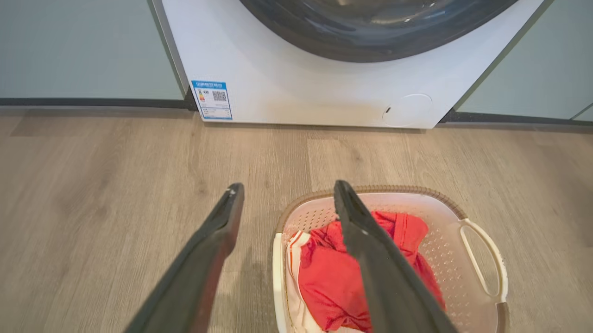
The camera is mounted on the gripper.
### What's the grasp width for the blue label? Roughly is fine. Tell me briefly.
About 7 centimetres.

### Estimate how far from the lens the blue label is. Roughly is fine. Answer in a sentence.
That's 49 centimetres.

